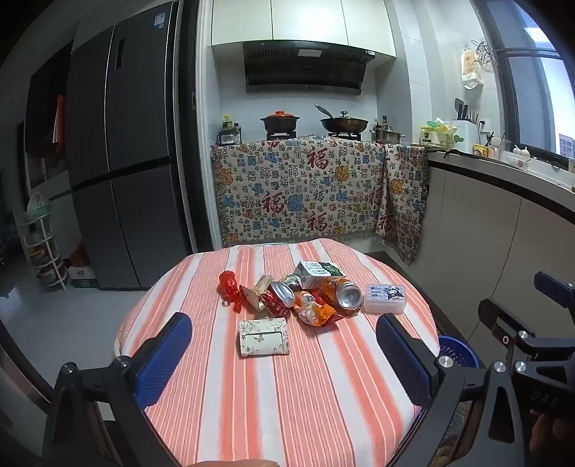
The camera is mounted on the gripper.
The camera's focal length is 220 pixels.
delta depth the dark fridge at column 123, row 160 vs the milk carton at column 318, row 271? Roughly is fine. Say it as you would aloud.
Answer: Four hundred ninety-six millimetres.
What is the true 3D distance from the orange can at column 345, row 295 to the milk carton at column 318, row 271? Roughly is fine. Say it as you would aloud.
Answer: Seventy-six millimetres.
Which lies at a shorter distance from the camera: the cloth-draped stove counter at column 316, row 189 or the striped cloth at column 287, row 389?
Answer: The striped cloth.
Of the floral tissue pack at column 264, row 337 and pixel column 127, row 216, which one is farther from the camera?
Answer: Pixel column 127, row 216.
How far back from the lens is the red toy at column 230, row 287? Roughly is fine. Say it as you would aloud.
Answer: Four hundred sixty-two millimetres.
